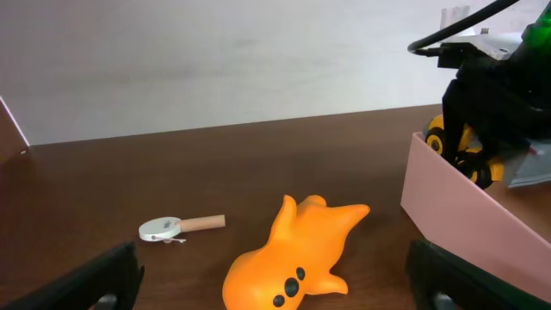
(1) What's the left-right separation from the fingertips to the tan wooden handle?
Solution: Left 79mm
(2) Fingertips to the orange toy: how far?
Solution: 131mm
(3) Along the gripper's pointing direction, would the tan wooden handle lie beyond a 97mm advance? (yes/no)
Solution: Yes
